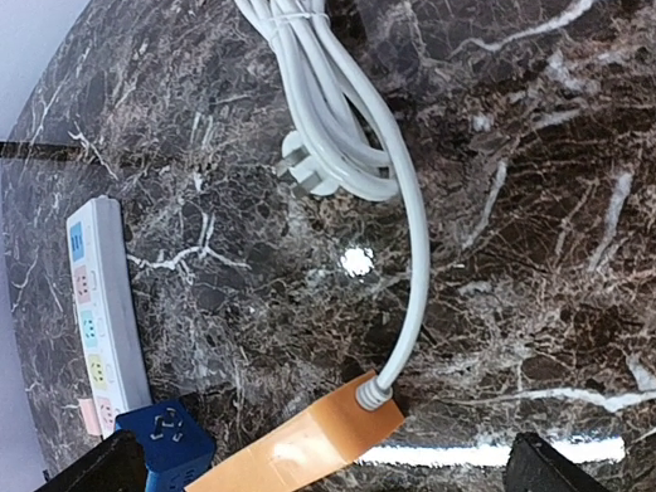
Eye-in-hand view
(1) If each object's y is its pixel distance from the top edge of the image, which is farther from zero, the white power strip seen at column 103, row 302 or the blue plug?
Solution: the blue plug
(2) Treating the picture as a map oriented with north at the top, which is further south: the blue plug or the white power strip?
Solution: the blue plug
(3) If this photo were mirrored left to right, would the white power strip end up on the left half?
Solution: no
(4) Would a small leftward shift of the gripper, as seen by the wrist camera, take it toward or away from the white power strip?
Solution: toward
